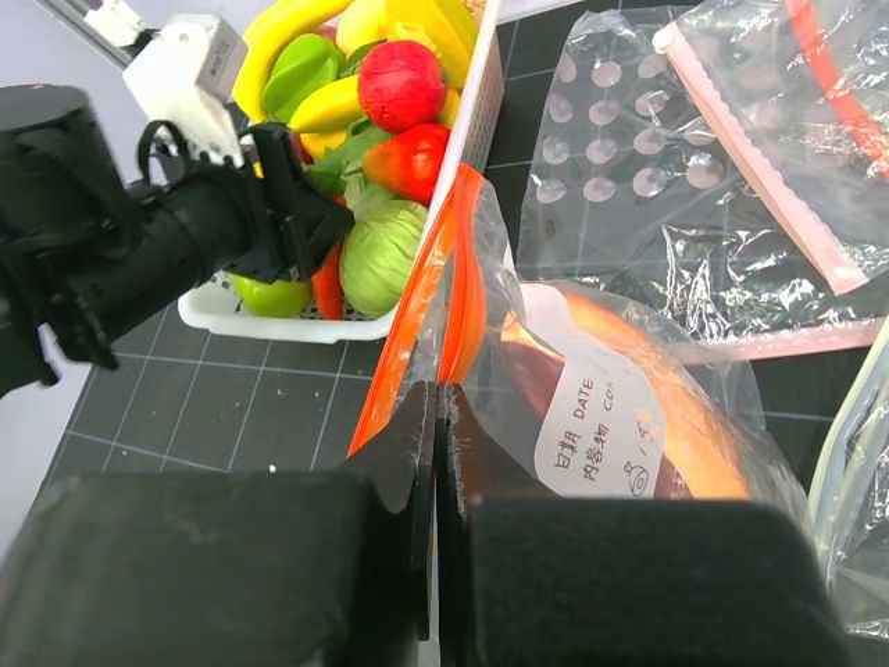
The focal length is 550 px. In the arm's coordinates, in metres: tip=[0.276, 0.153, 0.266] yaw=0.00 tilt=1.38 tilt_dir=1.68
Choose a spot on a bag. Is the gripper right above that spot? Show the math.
Bag: at (785, 77)
Spot straight below the gripper: (630, 519)
Error right in the picture ≈ 0.156 m
Error up in the picture ≈ 0.279 m
Picture right, in the arm's axes = (cos(yaw), sin(yaw)) = (cos(0.00), sin(0.00)) = (1.000, 0.000)
Picture up, in the arm's axes = (-sin(yaw), cos(yaw)) = (0.000, 1.000)
Move = error right × picture right + error up × picture up = 0.156 × (1.000, 0.000) + 0.279 × (0.000, 1.000) = (0.156, 0.279) m
New position = tip + move = (0.276, 0.153) + (0.156, 0.279) = (0.432, 0.432) m
Length of the move = √(0.156² + 0.279²) = 0.320 m
Lined up (within 0.02 m)? 0.320 ≥ 0.02, so no
